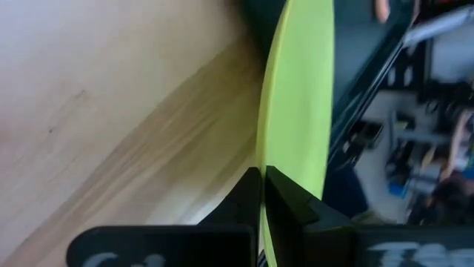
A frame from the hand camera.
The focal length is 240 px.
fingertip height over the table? 4.4 inches
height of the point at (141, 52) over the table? 0.0 inches
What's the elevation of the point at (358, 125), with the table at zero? 0.7 inches
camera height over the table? 7.0 inches
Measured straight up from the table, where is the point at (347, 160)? 1.0 inches
